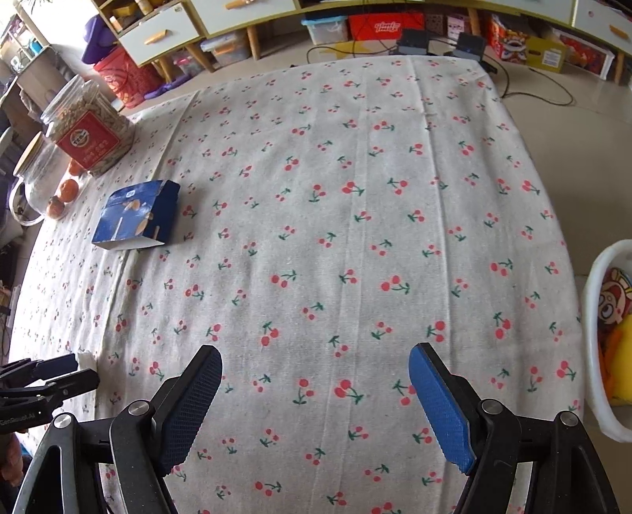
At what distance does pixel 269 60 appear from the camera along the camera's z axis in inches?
36.55

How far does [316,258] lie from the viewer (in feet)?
0.677

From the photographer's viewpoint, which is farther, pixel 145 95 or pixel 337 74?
pixel 145 95

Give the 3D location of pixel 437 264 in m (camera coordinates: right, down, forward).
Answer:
(0.083, -0.001, 0.183)

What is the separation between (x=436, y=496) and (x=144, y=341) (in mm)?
257

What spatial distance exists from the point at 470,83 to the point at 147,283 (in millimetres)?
407

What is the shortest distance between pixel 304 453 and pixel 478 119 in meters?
0.324

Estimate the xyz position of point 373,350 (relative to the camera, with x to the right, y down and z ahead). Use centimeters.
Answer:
(3.6, 5.4, 17.3)

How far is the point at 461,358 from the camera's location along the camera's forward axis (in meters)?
0.157

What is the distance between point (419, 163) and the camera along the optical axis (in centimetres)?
21.6

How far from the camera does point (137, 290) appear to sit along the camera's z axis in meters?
0.236

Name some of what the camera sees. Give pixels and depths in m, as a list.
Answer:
- cherry-print tablecloth (355, 197): 0.218 m

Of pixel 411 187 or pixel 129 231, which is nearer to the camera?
pixel 411 187

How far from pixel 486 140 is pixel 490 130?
1.9cm

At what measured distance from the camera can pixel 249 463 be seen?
159 millimetres

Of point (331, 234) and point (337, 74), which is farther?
point (337, 74)

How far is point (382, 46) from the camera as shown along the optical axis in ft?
2.661

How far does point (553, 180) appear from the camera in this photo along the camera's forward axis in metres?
0.507
